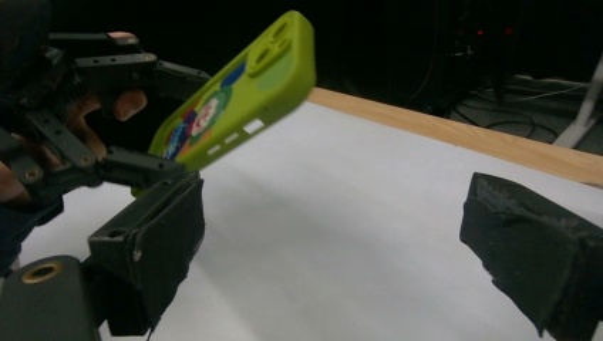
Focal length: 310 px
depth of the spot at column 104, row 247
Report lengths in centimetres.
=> Approx. 6.0 cm
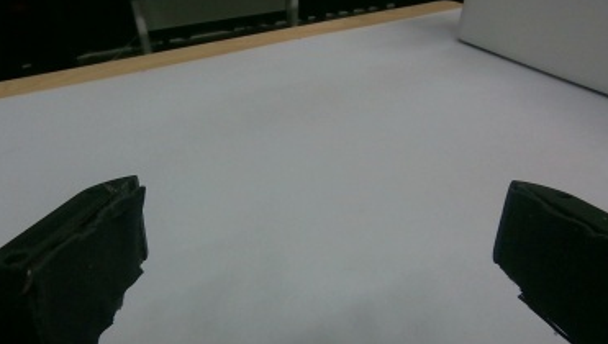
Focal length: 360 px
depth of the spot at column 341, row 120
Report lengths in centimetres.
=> Approx. 31.5 cm
